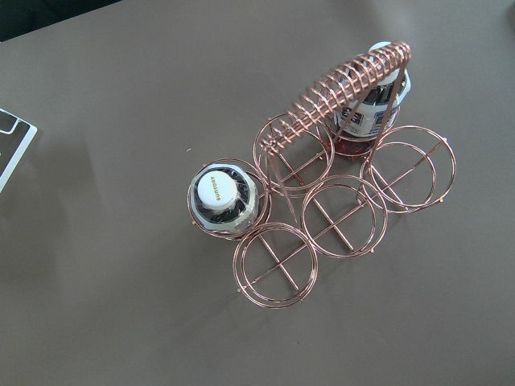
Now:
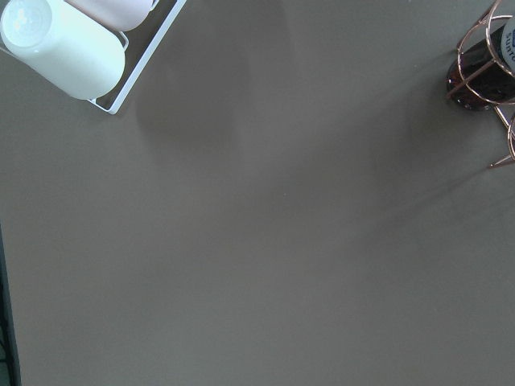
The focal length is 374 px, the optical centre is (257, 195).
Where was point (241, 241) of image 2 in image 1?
[63, 365]
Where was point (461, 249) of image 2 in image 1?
[239, 354]
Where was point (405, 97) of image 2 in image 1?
[187, 229]
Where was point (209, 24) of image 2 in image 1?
[34, 182]
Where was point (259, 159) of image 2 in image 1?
[76, 291]
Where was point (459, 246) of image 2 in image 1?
[238, 351]
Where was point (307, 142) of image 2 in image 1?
[113, 274]
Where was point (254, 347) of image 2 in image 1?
out of view
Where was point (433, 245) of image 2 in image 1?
[217, 353]
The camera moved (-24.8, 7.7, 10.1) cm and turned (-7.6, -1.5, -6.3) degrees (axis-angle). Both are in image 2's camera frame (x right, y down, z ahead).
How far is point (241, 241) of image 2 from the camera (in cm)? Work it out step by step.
Same point in image 1: (63, 365)
Lens distortion: small
Without the rotation = (63, 365) rotated by (7.6, 1.5, 6.3) degrees = (70, 286)
Disparity in x = 70 - 241 = -171 px
Pixels from centre = 70 - 257 = -187 px
Depth = (focal length × move right - pixels from centre × move ahead) / disparity = (374 × (-24.8) - (-187) × 10.1) / (-171) = (-9275.2 - (-1888.7)) / (-171) = -7386.5 / (-171) = 43.2 cm
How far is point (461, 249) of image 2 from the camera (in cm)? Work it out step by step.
Same point in image 1: (239, 354)
Lens distortion: small
Without the rotation = (239, 354) rotated by (7.6, 1.5, 6.3) degrees = (236, 296)
Disparity in x = 236 - 461 = -225 px
Pixels from centre = 236 - 257 = -21 px
Depth = (focal length × move right - pixels from centre × move ahead) / disparity = (374 × (-24.8) - (-21) × 10.1) / (-225) = (-9275.2 - (-212.1)) / (-225) = -9063.1 / (-225) = 40.3 cm
